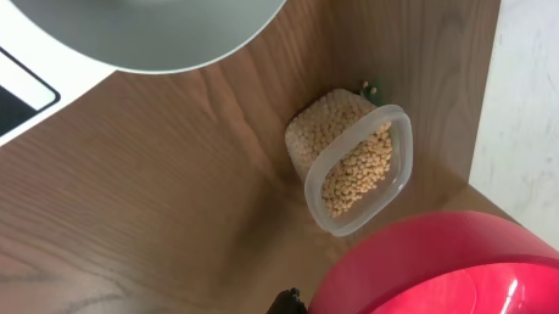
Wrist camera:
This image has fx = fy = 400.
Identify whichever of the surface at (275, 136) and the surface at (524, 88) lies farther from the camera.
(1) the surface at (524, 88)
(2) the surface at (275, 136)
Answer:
1
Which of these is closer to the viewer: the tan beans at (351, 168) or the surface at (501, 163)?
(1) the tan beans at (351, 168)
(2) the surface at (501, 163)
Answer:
1
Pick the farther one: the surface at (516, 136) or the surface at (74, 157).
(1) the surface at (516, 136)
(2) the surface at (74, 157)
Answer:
1
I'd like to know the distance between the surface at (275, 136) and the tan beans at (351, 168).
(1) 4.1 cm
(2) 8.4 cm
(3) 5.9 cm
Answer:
2
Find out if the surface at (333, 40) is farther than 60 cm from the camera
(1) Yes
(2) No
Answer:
2
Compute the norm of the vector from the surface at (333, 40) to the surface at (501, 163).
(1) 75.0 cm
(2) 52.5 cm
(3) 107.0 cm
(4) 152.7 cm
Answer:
2
